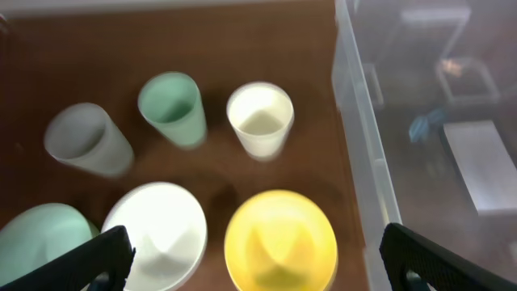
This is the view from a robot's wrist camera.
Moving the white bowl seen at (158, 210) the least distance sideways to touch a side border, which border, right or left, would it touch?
Left.

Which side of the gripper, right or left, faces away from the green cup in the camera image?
Right.

